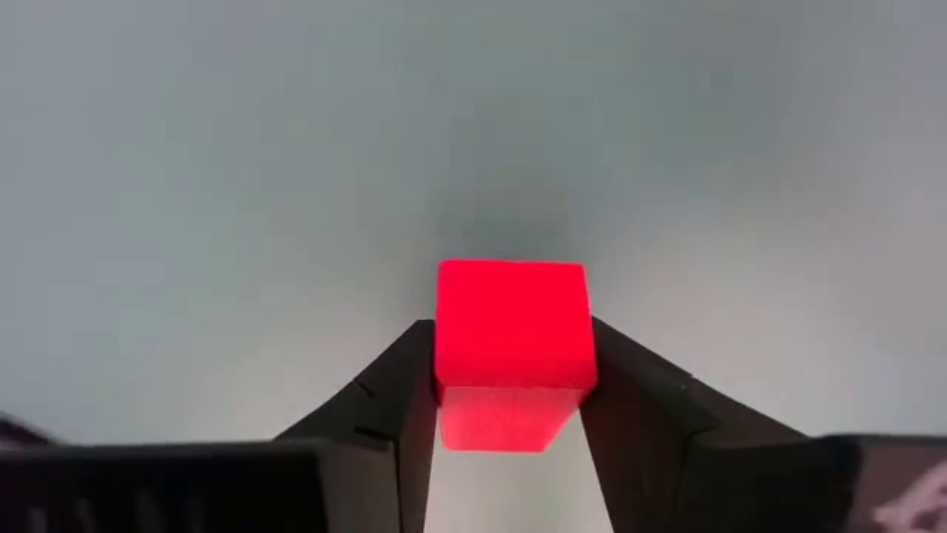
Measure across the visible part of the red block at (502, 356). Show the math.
Physical size ≈ 2.8 cm
Edges: (435, 356), (595, 356)
Apparent size = 595 - 435 = 160 px
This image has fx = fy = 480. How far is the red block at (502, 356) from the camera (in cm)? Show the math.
Depth = focal length × physical size / apparent size = 480 × 2.8 / 160 = 8.4 cm
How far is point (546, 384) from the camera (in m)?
0.083
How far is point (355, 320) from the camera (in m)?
0.130
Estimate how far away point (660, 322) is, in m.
0.120
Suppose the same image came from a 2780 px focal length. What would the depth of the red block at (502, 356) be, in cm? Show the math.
Depth = focal length × physical size / apparent size = 2780 × 2.8 / 160 = 48.6 cm
